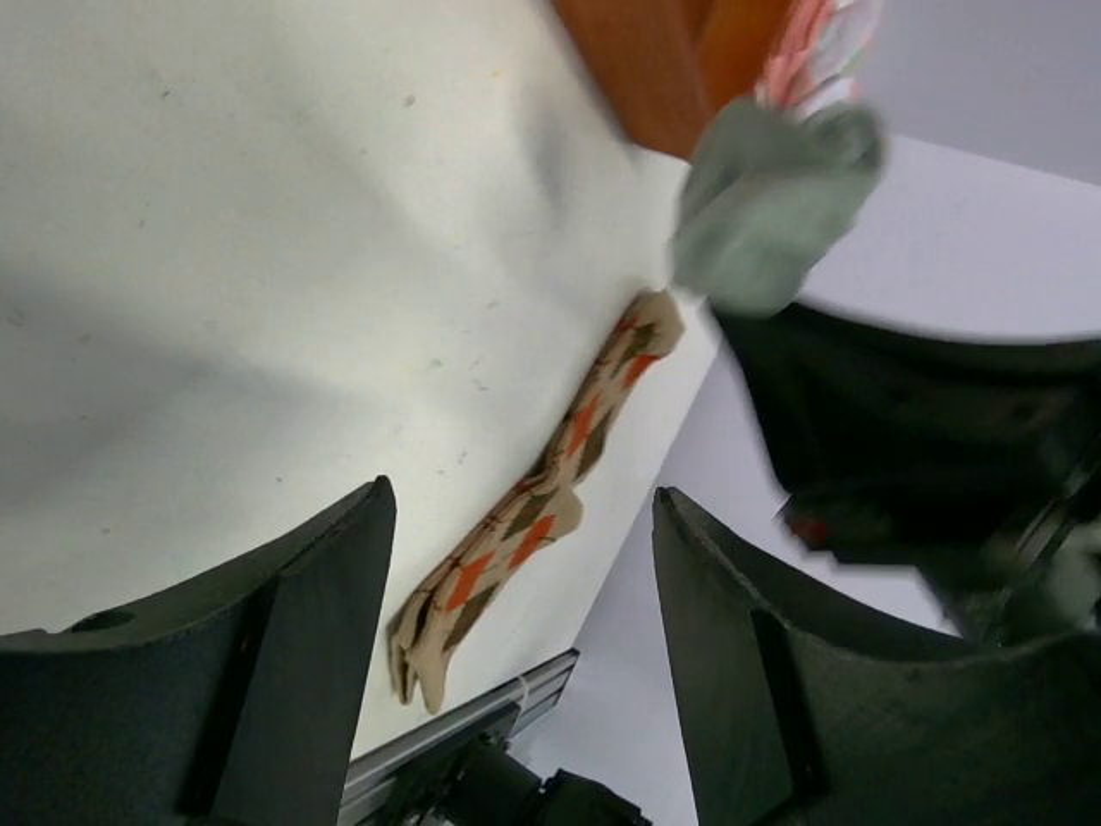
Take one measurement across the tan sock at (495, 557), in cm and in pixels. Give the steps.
True size ≈ 28.6 cm
Opposite edges: (396, 691), (678, 313)
Size in pixels = √((678 − 396)² + (691 − 313)²) = 472 px
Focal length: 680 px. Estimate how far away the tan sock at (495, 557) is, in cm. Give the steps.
Distance = focal length × true size ÷ size in pixels = 680 × 28.6 ÷ 472 = 41.2 cm
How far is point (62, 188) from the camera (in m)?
0.130
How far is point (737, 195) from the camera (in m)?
0.193
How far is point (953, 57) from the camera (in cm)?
64.0
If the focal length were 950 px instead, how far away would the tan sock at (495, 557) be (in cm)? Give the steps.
Distance = focal length × true size ÷ size in pixels = 950 × 28.6 ÷ 472 = 57.6 cm
